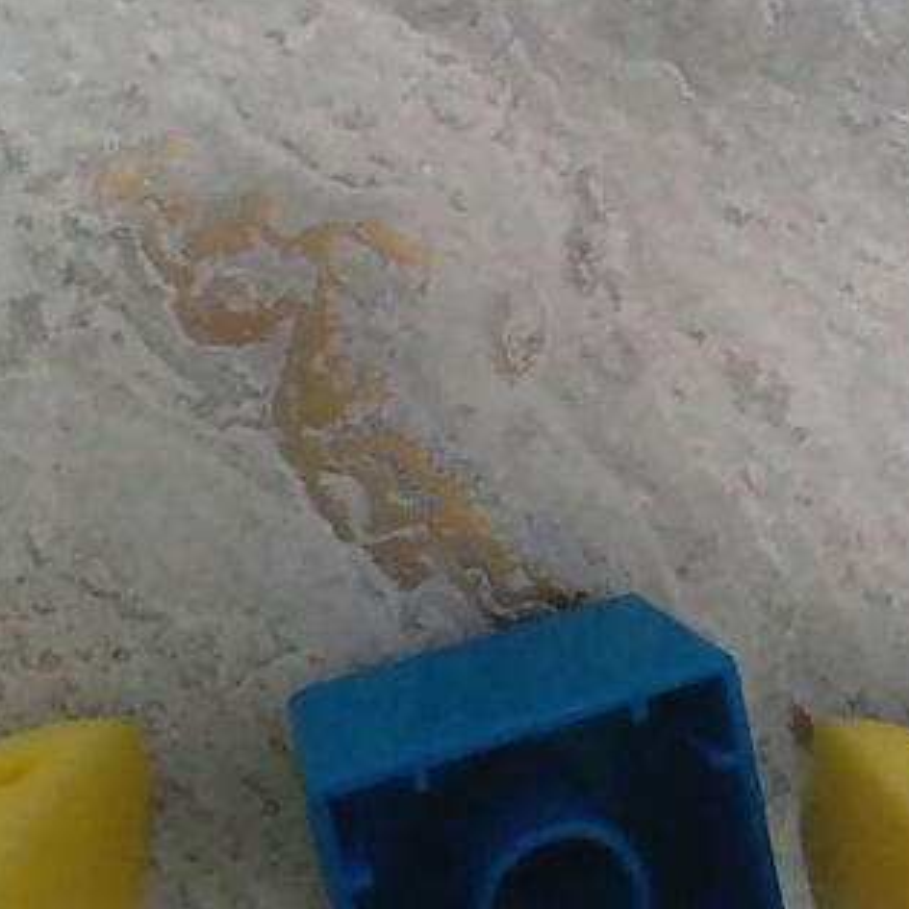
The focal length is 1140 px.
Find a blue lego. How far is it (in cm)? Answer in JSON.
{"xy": [538, 806], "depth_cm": 8.3}
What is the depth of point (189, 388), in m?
0.094
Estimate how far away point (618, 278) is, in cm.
10.1
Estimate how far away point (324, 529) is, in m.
0.097
